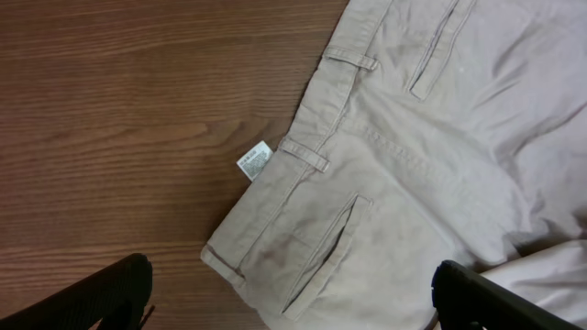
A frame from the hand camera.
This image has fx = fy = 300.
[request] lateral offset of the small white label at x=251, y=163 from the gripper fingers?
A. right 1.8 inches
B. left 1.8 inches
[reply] B
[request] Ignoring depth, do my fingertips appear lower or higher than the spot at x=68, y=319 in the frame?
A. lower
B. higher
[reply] B
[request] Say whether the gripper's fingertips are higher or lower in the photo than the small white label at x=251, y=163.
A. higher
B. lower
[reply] B
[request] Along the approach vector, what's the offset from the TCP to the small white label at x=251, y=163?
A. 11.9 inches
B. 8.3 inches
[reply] B
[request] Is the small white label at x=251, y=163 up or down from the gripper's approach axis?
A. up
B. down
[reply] B
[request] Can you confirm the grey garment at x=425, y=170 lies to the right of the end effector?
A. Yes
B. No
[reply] A
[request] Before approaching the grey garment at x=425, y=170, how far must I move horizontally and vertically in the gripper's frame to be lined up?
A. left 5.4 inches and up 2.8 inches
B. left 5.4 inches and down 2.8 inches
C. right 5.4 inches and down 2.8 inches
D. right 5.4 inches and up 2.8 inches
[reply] C
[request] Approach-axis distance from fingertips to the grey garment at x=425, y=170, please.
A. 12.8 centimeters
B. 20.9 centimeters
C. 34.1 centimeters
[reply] B
